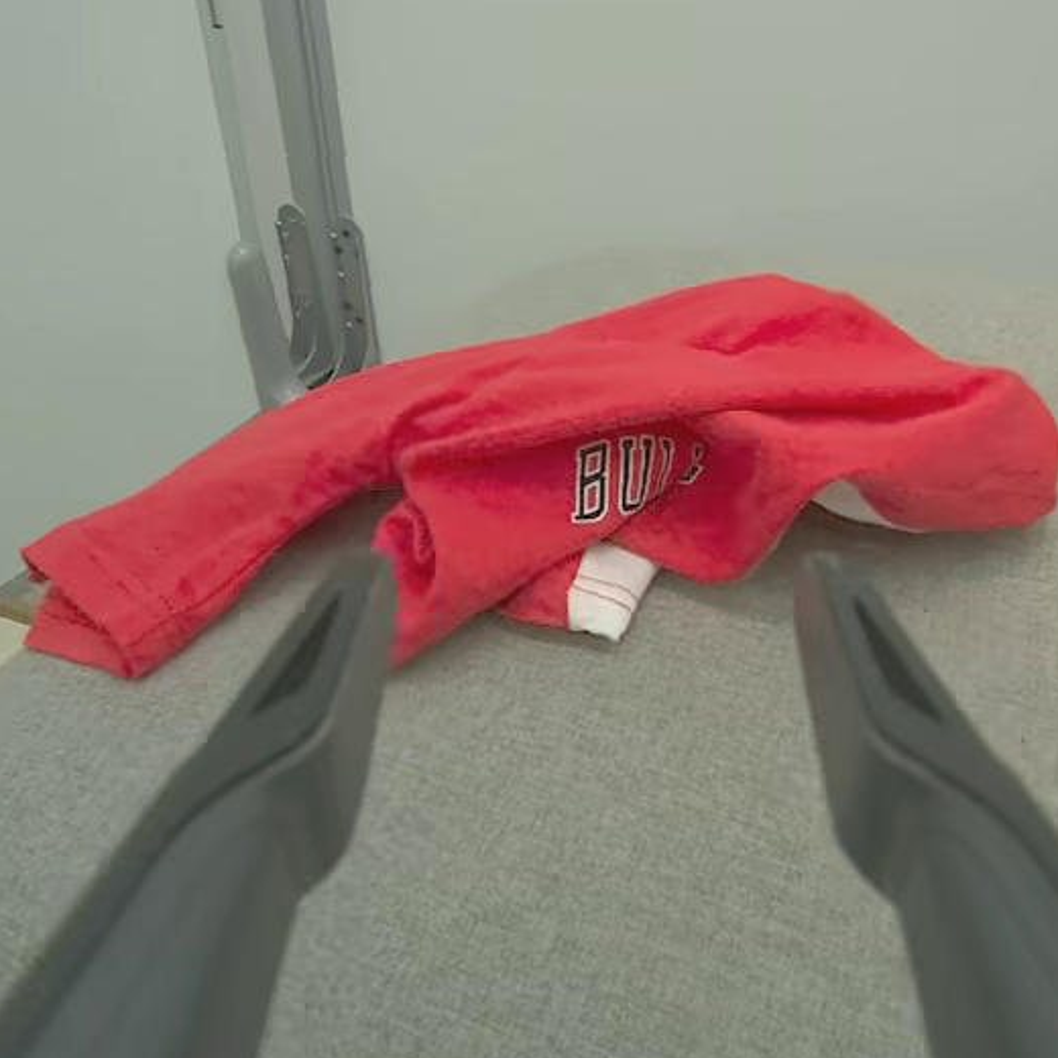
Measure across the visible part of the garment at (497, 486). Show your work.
True span ≈ 29.6 cm
Endpoints: (51, 586), (1015, 372)
Span in the image = √((1015 − 51)² + (586 − 372)²) = 987 px
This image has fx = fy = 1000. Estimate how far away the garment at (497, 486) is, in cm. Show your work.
Depth = focal length × true span / span in the image = 1000 × 29.6 / 987 = 30.0 cm
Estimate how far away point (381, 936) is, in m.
0.22
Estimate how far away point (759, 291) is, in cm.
36.5
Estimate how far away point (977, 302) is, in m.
0.47
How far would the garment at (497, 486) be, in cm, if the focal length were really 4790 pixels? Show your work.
Depth = focal length × true span / span in the image = 4790 × 29.6 / 987 = 143.7 cm
